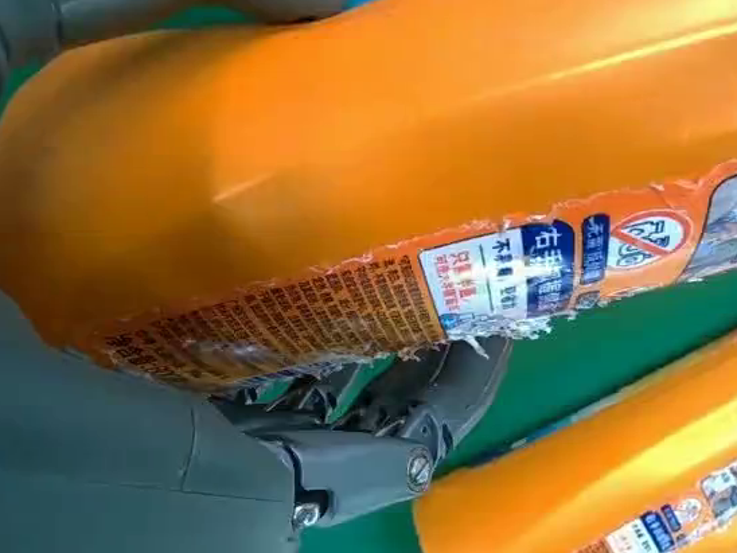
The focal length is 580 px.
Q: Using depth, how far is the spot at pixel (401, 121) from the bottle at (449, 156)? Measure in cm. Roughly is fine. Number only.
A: 1
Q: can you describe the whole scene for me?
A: a large orange plastic bottle fills the upper part of the view, and its label is scuffed and peeling along the edge. grey mechanical fingers reach in beneath it from the lower left. a second orange container sits in the lower right, and the surface behind everything is green.
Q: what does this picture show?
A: a grey robotic hand is next to a big orange bottle with a worn label, with another orange one lying nearby on a green surface.
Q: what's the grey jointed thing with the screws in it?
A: it's part of a robotic hand.
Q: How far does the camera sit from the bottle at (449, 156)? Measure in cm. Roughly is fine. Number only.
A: 9
